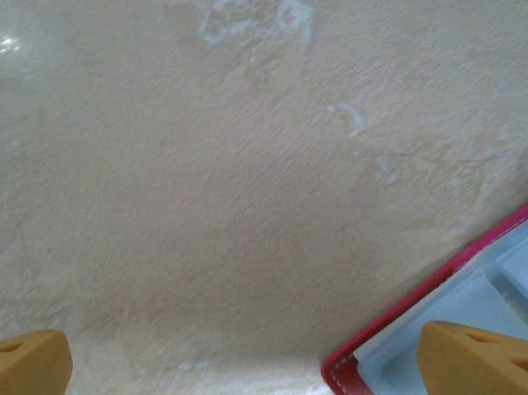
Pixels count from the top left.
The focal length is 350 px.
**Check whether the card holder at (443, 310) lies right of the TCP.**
Yes.

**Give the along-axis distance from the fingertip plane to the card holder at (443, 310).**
Approx. 0.024 m.

